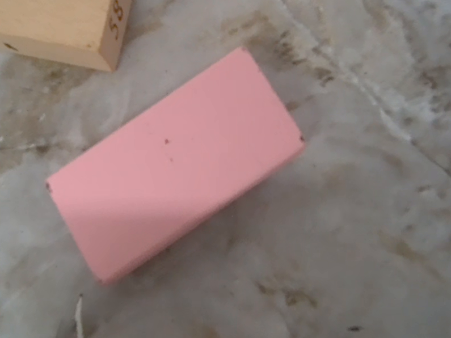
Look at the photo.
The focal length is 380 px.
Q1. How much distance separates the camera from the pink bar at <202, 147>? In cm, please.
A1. Roughly 9.4cm.

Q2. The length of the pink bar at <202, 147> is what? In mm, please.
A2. Roughly 59mm.

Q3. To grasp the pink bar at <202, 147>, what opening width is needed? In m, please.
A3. Roughly 0.029m.

